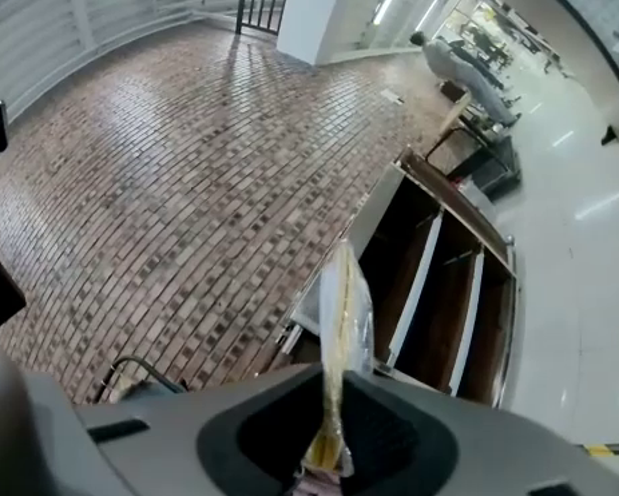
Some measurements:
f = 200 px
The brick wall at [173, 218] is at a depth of 40 in.
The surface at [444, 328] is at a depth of 28 in.
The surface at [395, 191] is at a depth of 28 in.
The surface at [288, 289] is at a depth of 40 in.
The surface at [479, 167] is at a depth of 56 in.
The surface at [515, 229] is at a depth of 44 in.
